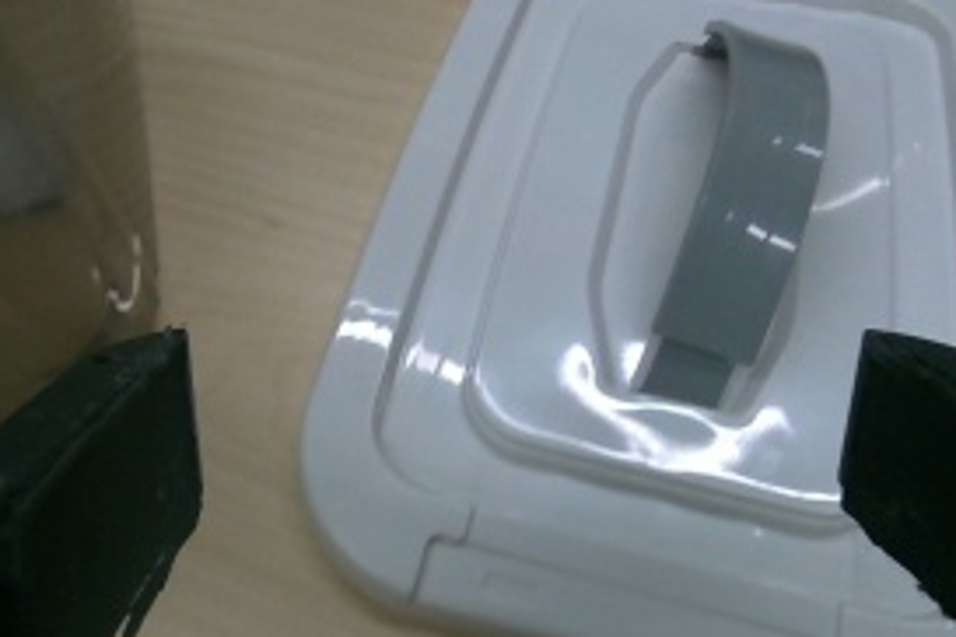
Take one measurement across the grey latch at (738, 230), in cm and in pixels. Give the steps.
Actual span: about 9.4 cm
Opposite edges: (706, 405), (774, 40)
Span in pixels = sqrt((774 - 706)^2 + (405 - 40)^2) = 371 px
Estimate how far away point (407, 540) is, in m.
0.164
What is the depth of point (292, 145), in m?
0.241
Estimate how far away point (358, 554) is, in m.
0.164
